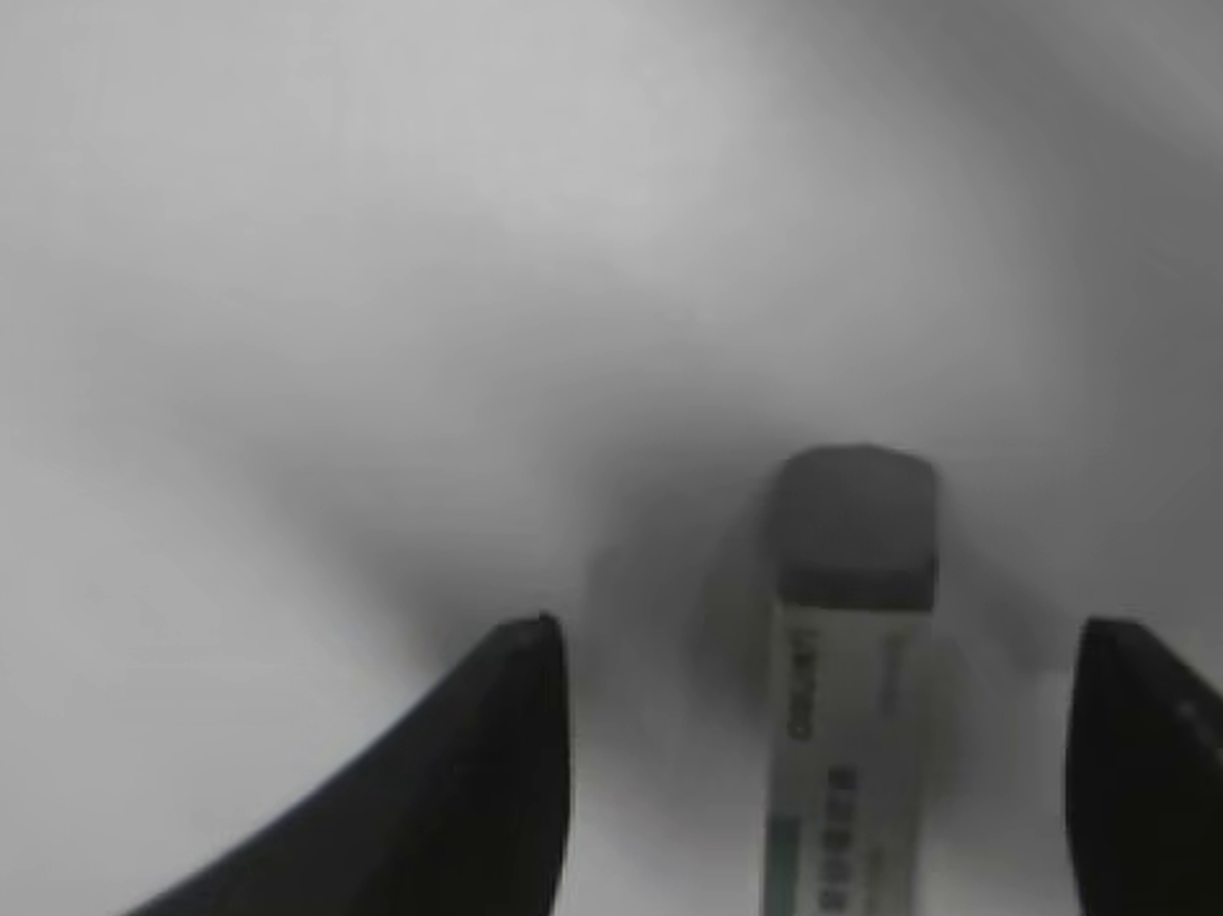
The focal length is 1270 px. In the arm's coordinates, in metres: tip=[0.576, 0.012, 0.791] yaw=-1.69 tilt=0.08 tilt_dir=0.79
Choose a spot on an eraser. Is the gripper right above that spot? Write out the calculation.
Eraser: at (847, 744)
Where the gripper would land: (813, 678)
Offset right in the picture ≈ 0.003 m
Offset up in the picture ≈ -0.007 m
Picture right, in the arm's axes = (cos(yaw), sin(yaw)) = (cos(-1.69), sin(-1.69)) = (-0.119, -0.993)
Picture up, in the arm's axes = (-sin(yaw), cos(yaw)) = (0.993, -0.119)
Move = offset right · picture right + offset up · picture up = 0.003 · (-0.119, -0.993) + (-0.007) · (0.993, -0.119) = (-0.007, -0.002) m
Target = tip + move = (0.576, 0.012) + (-0.007, -0.002) = (0.569, 0.010) m
Length of the move = √((-0.007)² + (-0.002)²) = 0.007 m
Lined up (within 0.02 m)? 0.007 < 0.02, so yes
